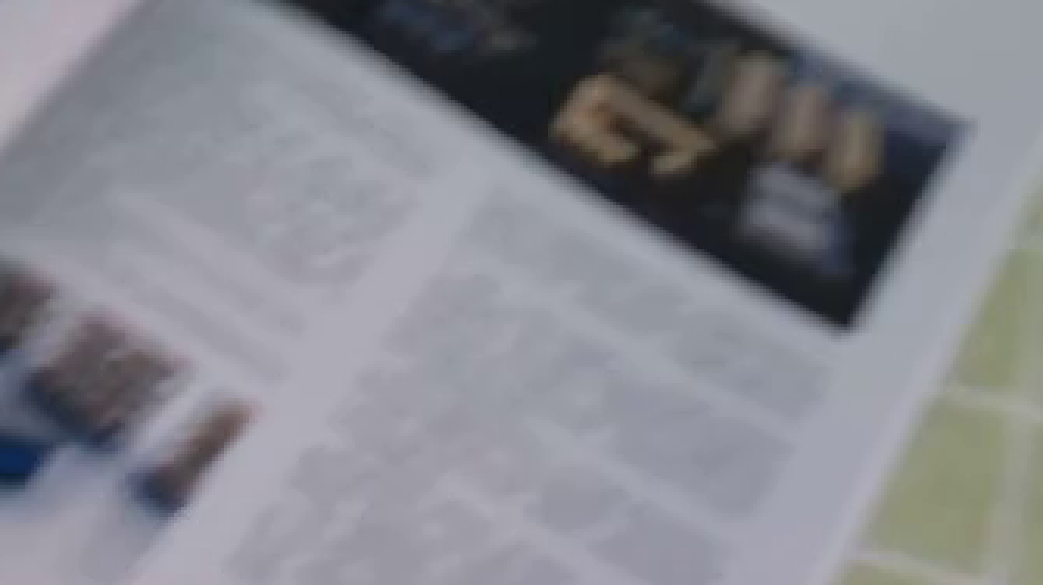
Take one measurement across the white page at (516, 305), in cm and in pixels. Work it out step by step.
Actual size: about 20.8 cm
Edges: (86, 78), (870, 493)
Size in the image = sqrt((870 - 86)^2 + (493 - 78)^2) = 887 px
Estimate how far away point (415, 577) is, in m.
0.377
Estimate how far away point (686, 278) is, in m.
0.415
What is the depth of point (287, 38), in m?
0.453
